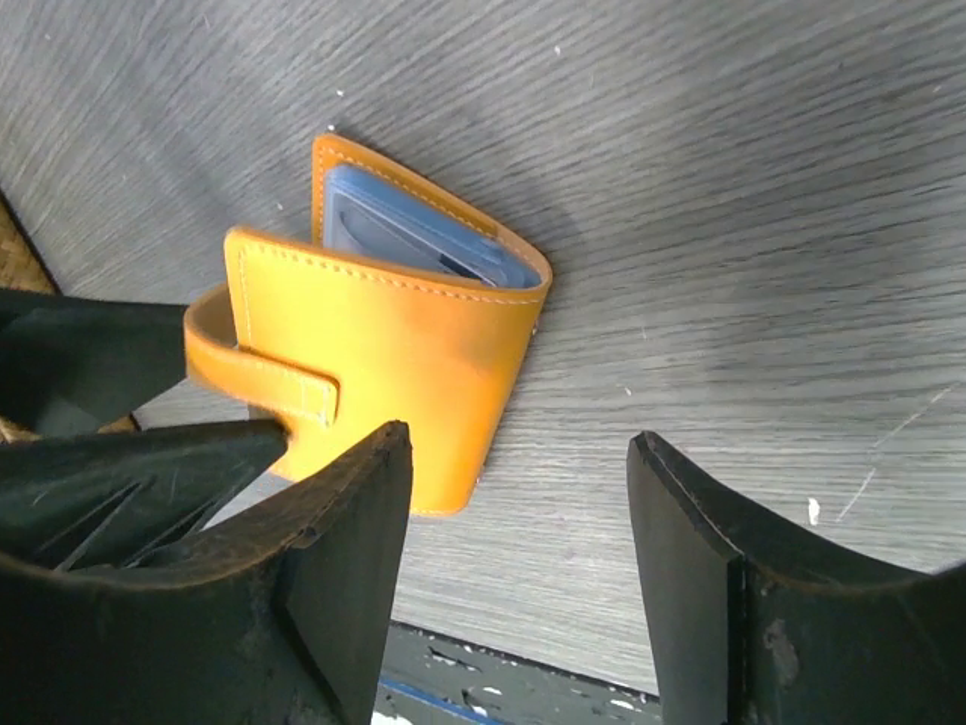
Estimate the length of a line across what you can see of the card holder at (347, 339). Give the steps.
Actual size ~ 8.0 cm
Opposite edges: (227, 263), (506, 403)
Size in the image = sqrt((506 - 227)**2 + (403 - 263)**2) = 312 px
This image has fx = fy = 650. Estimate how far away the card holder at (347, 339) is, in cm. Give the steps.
Depth = focal length * actual size / size in the image = 650 * 8.0 / 312 = 16.7 cm
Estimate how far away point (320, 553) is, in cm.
8.5
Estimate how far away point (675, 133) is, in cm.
13.1
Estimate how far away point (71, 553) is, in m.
0.172
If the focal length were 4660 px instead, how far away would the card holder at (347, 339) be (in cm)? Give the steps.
Depth = focal length * actual size / size in the image = 4660 * 8.0 / 312 = 119.5 cm
